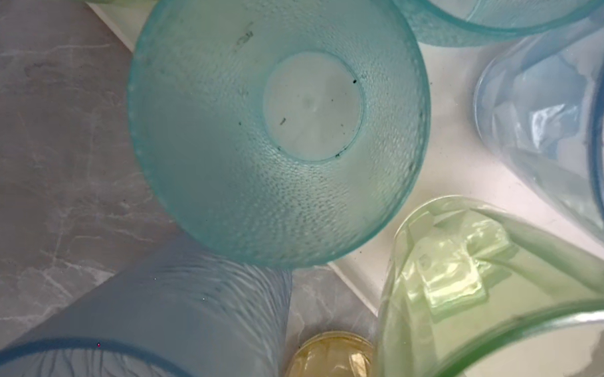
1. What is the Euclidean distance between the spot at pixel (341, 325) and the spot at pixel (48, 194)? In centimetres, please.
16.9 cm
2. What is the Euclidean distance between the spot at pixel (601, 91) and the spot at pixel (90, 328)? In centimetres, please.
12.8 cm
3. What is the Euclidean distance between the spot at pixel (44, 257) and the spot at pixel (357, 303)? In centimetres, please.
17.0 cm
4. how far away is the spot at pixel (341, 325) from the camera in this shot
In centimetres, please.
25.6 cm
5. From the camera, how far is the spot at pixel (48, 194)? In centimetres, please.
26.0 cm
